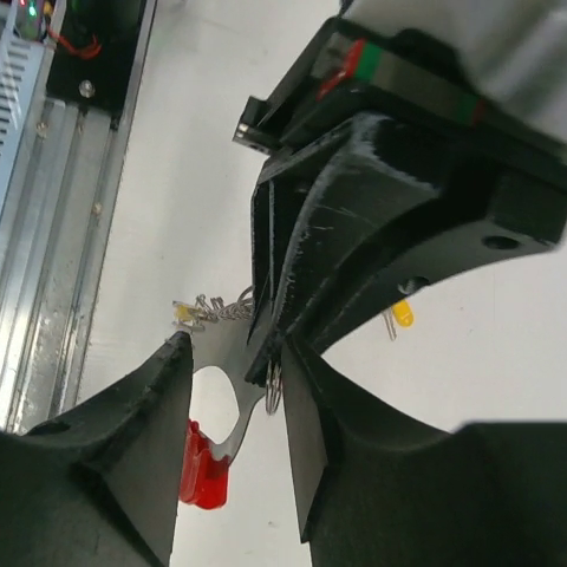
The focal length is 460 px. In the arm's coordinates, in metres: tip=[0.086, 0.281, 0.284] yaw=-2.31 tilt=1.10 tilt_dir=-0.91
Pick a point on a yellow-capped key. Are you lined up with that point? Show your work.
Yellow-capped key: pixel (403, 321)
Spot straight below the gripper: (140, 362)
Offset right in the picture ≈ 0.277 m
Offset up in the picture ≈ 0.045 m
Picture right, in the arm's axes = (cos(yaw), sin(yaw)) = (cos(-2.31), sin(-2.31)) = (-0.674, -0.739)
Picture up, in the arm's axes = (-sin(yaw), cos(yaw)) = (0.739, -0.674)
Move = offset right × picture right + offset up × picture up = 0.277 × (-0.674, -0.739) + 0.045 × (0.739, -0.674) = (-0.153, -0.235) m
Goal = tip + move = (0.086, 0.281) + (-0.153, -0.235) = (-0.067, 0.046) m
Length of the move = √((-0.153)² + (-0.235)²) = 0.280 m
Lined up (within 0.02 m)? 0.280 ≥ 0.02, so no
